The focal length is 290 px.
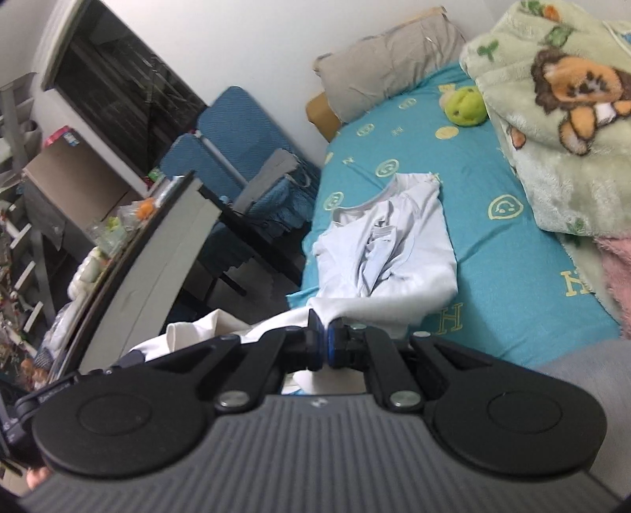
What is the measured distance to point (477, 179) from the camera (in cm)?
54.8

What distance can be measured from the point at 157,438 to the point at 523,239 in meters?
0.50

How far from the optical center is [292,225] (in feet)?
4.66

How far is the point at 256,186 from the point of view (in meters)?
1.47

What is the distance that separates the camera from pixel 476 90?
64.6cm

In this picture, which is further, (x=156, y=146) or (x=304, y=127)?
(x=156, y=146)

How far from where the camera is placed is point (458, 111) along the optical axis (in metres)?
0.68

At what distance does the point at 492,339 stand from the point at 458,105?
631mm

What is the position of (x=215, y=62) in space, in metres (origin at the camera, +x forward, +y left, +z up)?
(1.280, 0.565, 0.986)

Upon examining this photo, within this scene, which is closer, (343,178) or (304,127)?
(343,178)

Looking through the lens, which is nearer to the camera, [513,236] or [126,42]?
[513,236]

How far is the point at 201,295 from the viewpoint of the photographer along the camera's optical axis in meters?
2.01

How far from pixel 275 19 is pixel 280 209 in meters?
0.97

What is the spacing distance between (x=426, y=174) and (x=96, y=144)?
2350mm

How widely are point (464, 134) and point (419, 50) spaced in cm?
57.8

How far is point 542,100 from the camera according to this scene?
255 millimetres

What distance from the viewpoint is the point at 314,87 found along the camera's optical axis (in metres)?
1.34

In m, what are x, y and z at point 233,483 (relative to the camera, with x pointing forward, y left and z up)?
(0.034, 0.014, -0.039)

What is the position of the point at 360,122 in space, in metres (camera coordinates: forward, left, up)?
(1.189, -0.170, 0.535)

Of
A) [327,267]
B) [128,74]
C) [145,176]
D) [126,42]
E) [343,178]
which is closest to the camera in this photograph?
[327,267]

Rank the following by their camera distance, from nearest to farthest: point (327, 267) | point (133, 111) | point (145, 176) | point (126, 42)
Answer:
point (327, 267)
point (126, 42)
point (133, 111)
point (145, 176)

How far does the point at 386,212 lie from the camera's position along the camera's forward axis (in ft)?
2.00

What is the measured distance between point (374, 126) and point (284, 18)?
0.74 metres
